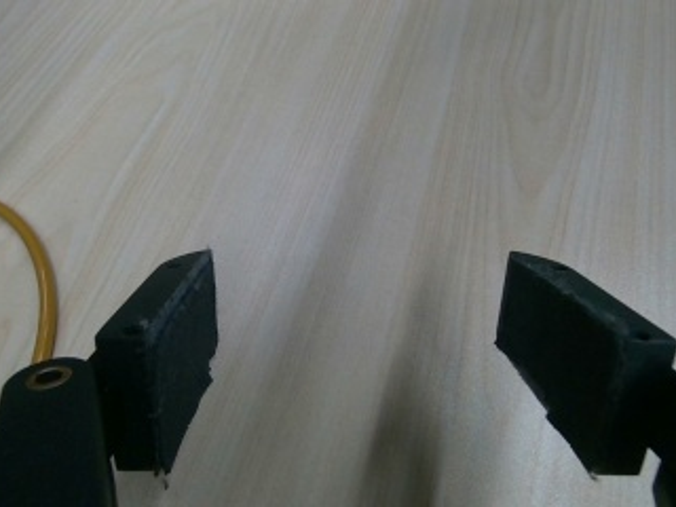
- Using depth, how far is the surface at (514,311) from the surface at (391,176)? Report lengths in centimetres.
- About 9.1cm.
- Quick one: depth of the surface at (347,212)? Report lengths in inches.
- About 6.7in.
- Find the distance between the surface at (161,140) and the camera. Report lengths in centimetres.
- About 19.4cm.
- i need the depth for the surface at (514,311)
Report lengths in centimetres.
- About 9.8cm.
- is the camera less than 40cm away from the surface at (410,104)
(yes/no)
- Yes.
